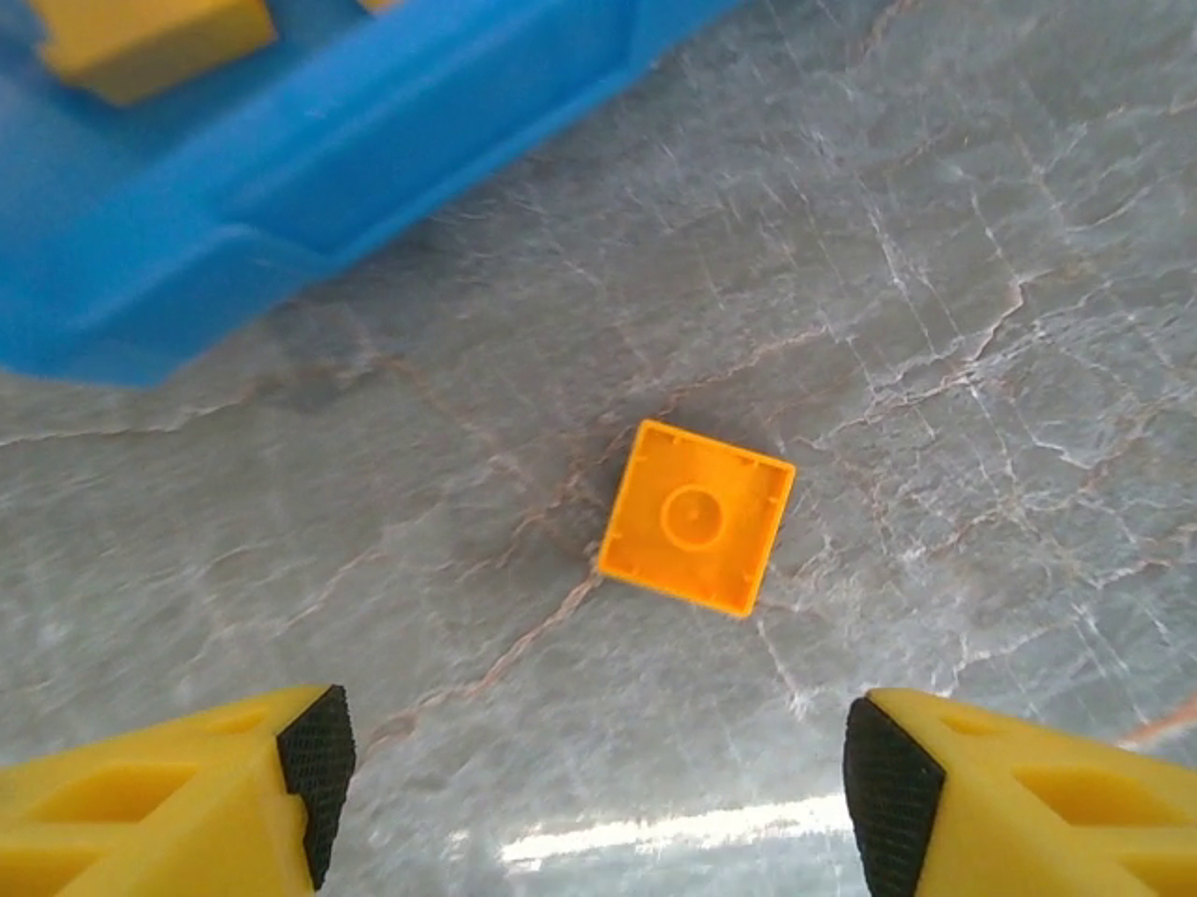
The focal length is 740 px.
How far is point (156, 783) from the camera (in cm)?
7.0
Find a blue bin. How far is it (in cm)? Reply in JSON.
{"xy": [163, 219], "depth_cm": 10.5}
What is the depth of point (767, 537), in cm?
14.3
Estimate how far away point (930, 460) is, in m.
0.15
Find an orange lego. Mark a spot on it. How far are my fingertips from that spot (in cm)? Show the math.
Where the fingertips would meet: at (598, 722), depth ≈ 9.4 cm
Orange lego: at (700, 503), depth ≈ 14.5 cm
Ahead = object depth − fingertip depth = 14.5 − 9.4 = 5.1 cm
Right of the fingertips ≈ 2.1 cm
Down from the fingertips ≈ -2.4 cm
Straight-line distance = √(ahead² + right² + down²) = √(5.1² + 2.1² + (-2.4)²) = 6.0 cm
